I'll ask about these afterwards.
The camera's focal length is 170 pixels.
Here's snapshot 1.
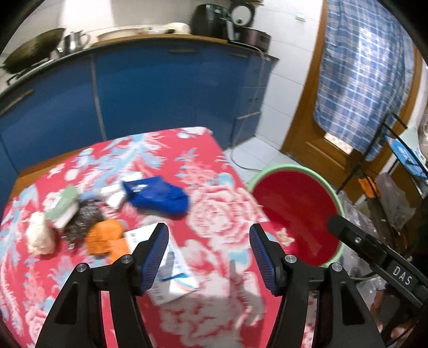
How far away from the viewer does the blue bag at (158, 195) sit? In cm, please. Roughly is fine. Approx. 20cm.
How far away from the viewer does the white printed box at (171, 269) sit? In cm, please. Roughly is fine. Approx. 15cm.
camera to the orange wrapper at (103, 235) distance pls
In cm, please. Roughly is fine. Approx. 16cm.
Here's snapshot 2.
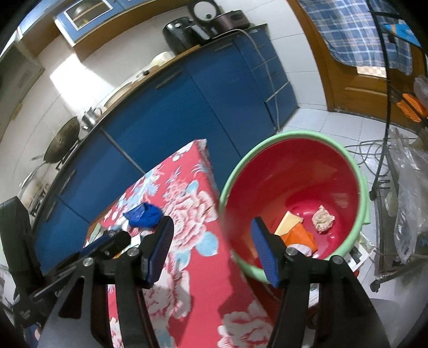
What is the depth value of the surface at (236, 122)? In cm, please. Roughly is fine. Approx. 91cm.
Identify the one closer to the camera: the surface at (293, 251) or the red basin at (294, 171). The surface at (293, 251).
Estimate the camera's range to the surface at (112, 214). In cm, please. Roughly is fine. Approx. 45cm.
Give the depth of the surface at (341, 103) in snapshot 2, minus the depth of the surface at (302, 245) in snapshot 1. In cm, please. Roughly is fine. 42cm.
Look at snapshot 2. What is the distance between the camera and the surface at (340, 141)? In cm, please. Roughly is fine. Approx. 78cm.
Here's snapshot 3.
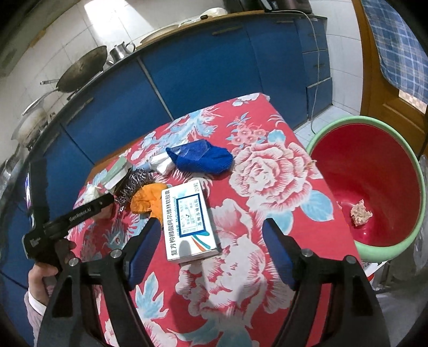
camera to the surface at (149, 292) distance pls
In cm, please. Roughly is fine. Approx. 14cm.
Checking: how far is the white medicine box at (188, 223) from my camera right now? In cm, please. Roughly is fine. Approx. 16cm.
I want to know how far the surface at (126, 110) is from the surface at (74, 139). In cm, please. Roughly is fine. Approx. 24cm.
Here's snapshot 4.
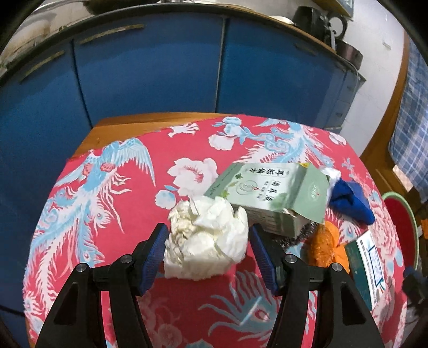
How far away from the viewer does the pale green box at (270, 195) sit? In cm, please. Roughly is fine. Approx. 11cm.
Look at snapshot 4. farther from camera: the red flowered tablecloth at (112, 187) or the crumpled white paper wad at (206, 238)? The red flowered tablecloth.
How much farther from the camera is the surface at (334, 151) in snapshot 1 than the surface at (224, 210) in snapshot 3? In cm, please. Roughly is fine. 84cm.
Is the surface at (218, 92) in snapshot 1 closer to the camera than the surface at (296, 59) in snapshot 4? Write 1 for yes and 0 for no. 0
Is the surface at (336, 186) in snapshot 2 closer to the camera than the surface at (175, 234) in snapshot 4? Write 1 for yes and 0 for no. 0
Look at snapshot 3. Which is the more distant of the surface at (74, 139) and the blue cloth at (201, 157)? The surface at (74, 139).
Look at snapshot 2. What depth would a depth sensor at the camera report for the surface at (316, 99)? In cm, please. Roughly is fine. Approx. 102cm.
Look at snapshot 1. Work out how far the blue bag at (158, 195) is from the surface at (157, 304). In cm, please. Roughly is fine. Approx. 13cm.
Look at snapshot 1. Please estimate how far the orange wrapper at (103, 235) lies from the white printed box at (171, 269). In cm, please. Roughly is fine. Approx. 9cm.
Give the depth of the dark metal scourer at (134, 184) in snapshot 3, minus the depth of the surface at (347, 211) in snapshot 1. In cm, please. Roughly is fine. -29cm.
